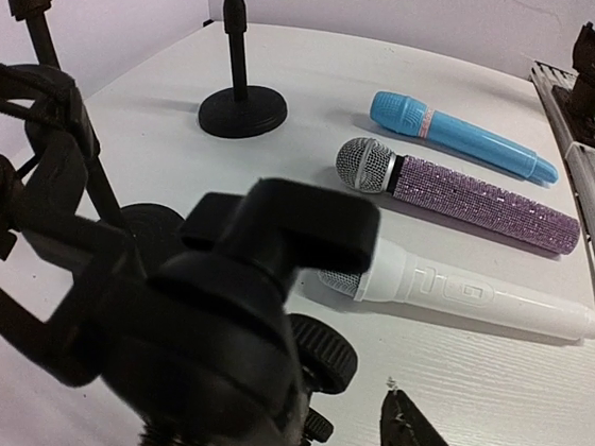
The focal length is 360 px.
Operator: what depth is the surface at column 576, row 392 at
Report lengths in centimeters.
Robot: 19.4 cm
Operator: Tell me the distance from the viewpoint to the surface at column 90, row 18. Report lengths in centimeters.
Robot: 47.0 cm
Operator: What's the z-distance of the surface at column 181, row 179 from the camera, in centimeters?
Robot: 35.0 cm
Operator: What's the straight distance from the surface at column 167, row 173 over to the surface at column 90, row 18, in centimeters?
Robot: 37.4 cm
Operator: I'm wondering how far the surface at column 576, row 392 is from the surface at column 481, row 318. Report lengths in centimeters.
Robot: 10.4 cm
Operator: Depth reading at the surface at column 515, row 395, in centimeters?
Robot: 20.0 cm
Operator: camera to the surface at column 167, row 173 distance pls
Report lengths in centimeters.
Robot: 35.8 cm
